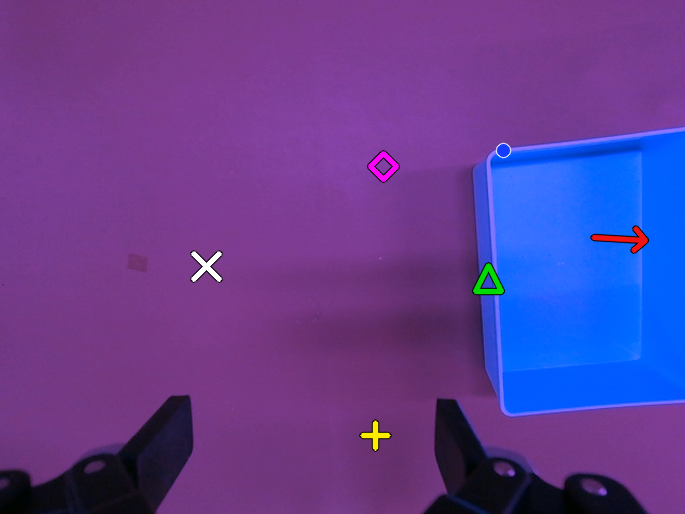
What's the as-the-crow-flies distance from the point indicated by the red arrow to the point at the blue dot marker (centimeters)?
27.3
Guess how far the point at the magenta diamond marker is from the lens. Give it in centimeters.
56.2
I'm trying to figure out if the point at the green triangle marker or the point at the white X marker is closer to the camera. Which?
point at the green triangle marker
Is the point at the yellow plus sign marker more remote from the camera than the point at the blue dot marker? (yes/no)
Yes
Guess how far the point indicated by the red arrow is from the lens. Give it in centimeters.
55.5
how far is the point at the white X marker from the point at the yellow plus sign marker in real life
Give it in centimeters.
35.7
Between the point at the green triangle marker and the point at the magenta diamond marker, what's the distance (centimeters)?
20.2
